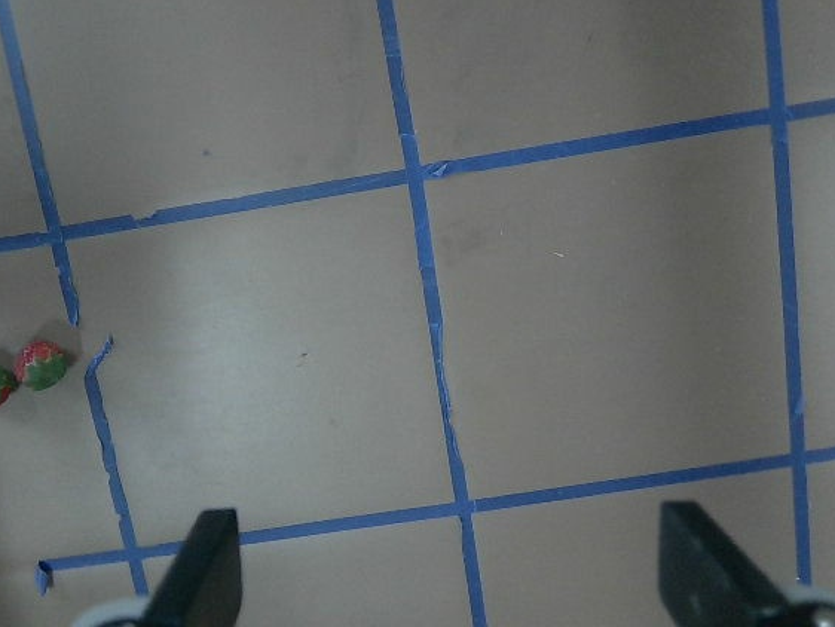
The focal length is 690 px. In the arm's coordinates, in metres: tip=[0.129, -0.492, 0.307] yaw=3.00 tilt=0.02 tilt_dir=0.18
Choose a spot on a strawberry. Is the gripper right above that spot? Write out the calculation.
Strawberry: pixel (39, 366)
Spot straight below the gripper: (422, 308)
Gap right in the image ≈ -0.248 m
Gap up in the image ≈ -0.029 m
Image right, in the arm's axes = (cos(yaw), sin(yaw)) = (cos(3.00), sin(3.00)) = (-0.990, 0.141)
Image up, in the arm's axes = (-sin(yaw), cos(yaw)) = (-0.141, -0.990)
Move = gap right × image right + gap up × image up = -0.248 × (-0.990, 0.141) + (-0.029) × (-0.141, -0.990) = (0.250, -0.006) m
New position = tip + move = (0.129, -0.492) + (0.250, -0.006) = (0.379, -0.498) m
Length of the move = √(0.250² + (-0.006)²) = 0.250 m
Lined up (within 0.02 m)? 0.250 ≥ 0.02, so no
